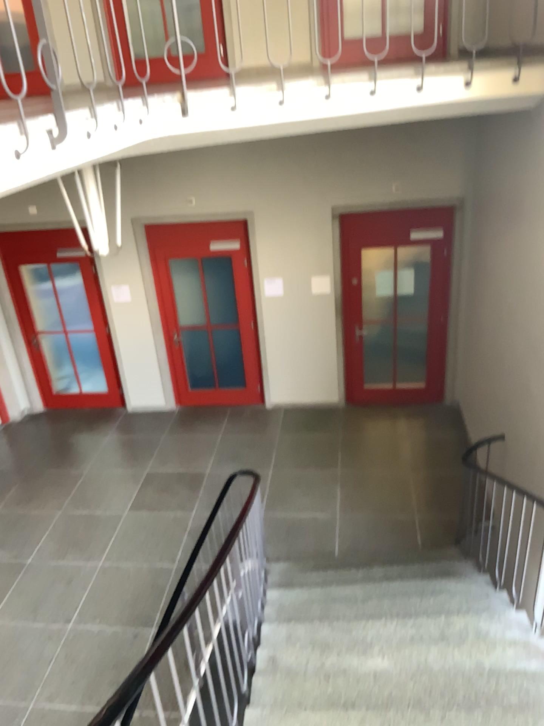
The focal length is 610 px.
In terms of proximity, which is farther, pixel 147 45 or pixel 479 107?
pixel 479 107

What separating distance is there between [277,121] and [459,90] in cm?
114

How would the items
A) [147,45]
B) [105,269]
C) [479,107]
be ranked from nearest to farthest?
1. [147,45]
2. [479,107]
3. [105,269]

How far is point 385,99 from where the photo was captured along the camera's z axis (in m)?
3.73

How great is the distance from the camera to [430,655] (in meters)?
3.35

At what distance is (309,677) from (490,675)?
0.92 meters

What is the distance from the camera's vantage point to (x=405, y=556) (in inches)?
197

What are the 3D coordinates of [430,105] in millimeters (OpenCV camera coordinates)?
(973, -1578, 3770)

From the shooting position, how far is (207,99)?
350cm

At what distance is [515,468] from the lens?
4.08 m

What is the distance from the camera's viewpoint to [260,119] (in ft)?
11.8

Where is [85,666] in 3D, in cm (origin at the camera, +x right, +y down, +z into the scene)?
(-135, 219, 438)

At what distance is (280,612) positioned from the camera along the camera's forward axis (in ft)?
13.3

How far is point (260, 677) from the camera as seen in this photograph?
3146 millimetres

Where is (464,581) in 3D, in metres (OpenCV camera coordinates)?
(1.38, 1.59, 4.41)

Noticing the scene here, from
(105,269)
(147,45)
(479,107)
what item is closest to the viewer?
(147,45)

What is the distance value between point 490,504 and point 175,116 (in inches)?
126

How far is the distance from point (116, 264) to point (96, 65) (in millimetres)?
2335

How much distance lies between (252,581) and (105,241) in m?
2.54

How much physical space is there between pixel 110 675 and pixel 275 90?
13.4 feet

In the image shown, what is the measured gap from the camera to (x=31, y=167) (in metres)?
2.41

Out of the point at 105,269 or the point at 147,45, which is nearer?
the point at 147,45
